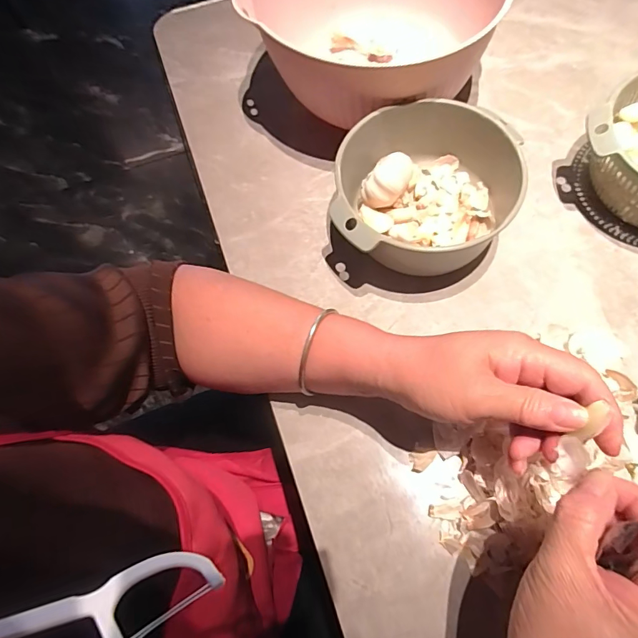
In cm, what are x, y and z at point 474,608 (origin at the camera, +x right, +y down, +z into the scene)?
(11.7, 21.7, 27.5)

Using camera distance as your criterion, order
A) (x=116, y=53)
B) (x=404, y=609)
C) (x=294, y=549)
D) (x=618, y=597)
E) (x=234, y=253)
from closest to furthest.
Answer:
(x=618, y=597)
(x=404, y=609)
(x=234, y=253)
(x=294, y=549)
(x=116, y=53)

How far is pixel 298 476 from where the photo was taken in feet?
1.096

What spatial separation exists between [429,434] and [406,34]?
0.478 meters

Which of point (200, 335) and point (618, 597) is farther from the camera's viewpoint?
point (200, 335)

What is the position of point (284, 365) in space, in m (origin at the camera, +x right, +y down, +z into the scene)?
(-0.024, 0.036, 0.302)

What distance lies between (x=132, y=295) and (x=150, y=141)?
4.766ft

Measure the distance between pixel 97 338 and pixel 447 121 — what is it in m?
0.358

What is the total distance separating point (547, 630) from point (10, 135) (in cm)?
203.3

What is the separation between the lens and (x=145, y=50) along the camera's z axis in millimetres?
1726

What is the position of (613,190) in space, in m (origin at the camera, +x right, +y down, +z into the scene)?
(0.282, -0.121, 0.378)

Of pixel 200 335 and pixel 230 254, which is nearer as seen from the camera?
pixel 200 335

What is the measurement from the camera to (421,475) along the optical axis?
1.055ft

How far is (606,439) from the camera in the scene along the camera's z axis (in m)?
0.211

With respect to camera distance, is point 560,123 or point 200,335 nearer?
point 200,335

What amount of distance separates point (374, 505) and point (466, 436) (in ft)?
0.306

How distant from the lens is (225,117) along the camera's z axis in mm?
517

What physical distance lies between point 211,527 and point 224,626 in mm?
67

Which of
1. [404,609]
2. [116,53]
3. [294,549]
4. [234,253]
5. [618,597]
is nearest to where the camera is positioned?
[618,597]

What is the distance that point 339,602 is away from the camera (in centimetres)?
28.9

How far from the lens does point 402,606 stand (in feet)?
0.920

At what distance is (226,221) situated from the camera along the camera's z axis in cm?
45.2

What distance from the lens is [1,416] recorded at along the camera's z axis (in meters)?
0.235
